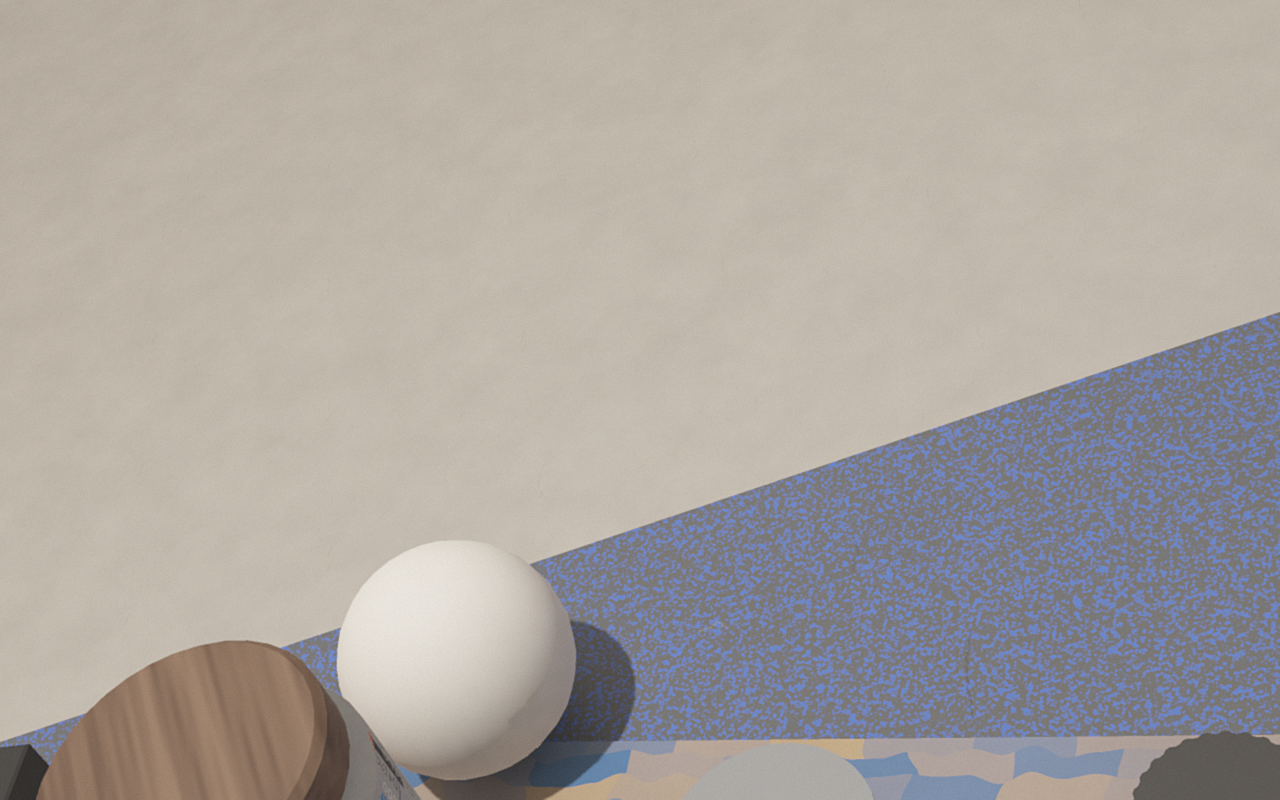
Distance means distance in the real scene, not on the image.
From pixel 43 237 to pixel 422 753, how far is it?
6.052 ft

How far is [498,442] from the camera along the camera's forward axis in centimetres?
179.0

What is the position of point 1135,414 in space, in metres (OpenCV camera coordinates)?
(0.145, 0.004, 0.613)

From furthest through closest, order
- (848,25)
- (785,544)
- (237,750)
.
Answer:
(848,25), (785,544), (237,750)

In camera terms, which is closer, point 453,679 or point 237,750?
point 237,750

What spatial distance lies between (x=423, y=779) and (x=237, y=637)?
1.160 meters

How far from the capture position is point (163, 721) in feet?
1.464

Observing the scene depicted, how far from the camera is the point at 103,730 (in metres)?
0.451

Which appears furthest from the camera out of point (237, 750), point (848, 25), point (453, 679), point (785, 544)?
point (848, 25)

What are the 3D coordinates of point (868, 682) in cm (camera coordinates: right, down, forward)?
(6.3, 7.8, 57.7)

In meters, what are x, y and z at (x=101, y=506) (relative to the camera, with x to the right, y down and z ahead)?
(-0.493, 0.097, 1.917)

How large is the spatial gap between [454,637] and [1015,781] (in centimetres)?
15.1

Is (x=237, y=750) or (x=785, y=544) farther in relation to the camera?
(x=785, y=544)

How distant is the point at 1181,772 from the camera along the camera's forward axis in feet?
1.643

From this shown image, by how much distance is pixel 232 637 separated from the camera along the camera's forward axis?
1.732m

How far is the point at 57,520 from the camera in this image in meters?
1.925

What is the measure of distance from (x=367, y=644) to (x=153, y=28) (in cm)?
211.5

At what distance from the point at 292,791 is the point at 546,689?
0.507ft

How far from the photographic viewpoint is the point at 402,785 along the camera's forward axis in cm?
45.8

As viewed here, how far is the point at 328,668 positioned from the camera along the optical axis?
654 mm

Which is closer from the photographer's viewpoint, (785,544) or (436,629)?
(436,629)

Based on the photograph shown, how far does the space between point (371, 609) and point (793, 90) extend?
4.897ft

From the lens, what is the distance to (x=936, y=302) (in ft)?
5.656
